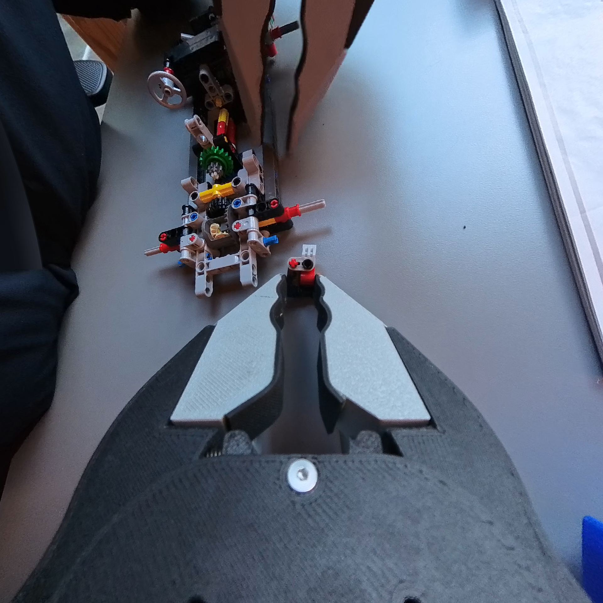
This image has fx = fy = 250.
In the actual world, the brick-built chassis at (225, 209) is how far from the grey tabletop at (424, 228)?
5 inches
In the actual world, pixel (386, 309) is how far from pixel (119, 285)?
8 inches
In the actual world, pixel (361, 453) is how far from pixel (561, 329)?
5 inches
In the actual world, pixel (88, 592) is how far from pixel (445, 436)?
3 inches
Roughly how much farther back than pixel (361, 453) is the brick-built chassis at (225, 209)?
4 inches
